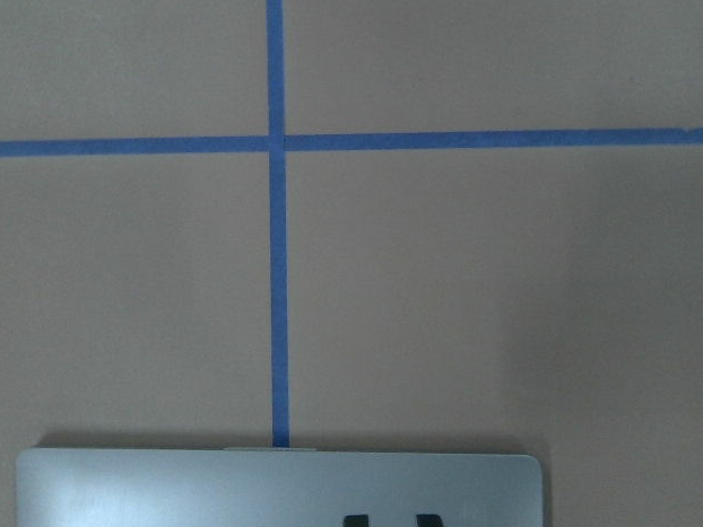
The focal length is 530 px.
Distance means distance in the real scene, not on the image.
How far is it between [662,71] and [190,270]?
29.5 cm

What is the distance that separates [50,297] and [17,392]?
62 mm

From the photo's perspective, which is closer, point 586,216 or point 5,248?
point 586,216

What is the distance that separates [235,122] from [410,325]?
6.24 inches

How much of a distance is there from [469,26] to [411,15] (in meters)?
0.034

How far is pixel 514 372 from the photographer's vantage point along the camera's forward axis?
0.300 metres

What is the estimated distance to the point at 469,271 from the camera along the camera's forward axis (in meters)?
0.302

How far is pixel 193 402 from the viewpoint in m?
0.313

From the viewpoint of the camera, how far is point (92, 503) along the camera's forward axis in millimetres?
308

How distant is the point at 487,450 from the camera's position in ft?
0.985

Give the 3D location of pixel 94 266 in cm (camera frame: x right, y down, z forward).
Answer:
(-15.5, 0.2, 31.9)

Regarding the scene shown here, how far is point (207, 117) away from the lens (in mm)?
314

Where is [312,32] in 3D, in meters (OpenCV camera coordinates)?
(-0.023, -0.136, 0.310)

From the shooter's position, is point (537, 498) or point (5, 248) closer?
point (537, 498)

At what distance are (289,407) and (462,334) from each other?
4.32 inches

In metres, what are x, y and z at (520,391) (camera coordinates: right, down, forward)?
(0.097, 0.073, 0.299)

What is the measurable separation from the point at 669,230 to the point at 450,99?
144 mm

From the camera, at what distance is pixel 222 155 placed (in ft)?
1.029

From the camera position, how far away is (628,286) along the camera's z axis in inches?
11.63

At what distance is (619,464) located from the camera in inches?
11.60
